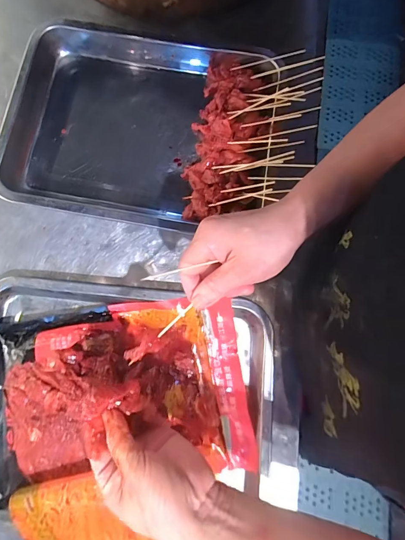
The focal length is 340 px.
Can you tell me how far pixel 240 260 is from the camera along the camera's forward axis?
0.915 ft

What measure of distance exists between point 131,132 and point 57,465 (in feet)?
1.328

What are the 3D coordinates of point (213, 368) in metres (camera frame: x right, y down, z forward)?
(0.009, 0.106, 0.426)

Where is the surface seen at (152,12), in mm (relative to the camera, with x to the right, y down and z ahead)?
(-73, -370, 422)

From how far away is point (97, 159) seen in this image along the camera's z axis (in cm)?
43.3

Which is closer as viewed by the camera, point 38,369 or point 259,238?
point 259,238

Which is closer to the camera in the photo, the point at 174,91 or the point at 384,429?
the point at 384,429

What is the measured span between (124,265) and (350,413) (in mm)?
286

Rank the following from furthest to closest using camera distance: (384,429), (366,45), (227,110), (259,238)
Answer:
1. (366,45)
2. (227,110)
3. (259,238)
4. (384,429)

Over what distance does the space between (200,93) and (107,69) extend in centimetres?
13.8

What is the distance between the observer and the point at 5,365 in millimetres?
402

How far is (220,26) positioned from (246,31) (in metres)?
0.045

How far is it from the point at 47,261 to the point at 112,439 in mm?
233

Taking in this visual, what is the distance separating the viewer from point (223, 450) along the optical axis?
1.401ft

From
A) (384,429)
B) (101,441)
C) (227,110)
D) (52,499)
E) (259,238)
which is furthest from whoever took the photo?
(227,110)

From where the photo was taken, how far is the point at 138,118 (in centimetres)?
44.2

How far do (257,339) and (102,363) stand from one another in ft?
0.601

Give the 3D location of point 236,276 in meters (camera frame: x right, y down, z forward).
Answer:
(0.026, 0.001, 0.285)

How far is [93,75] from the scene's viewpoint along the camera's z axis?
17.17 inches

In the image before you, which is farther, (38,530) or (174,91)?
(174,91)

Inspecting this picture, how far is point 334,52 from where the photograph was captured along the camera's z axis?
1146mm

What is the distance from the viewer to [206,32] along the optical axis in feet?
1.485

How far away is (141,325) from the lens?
0.432m
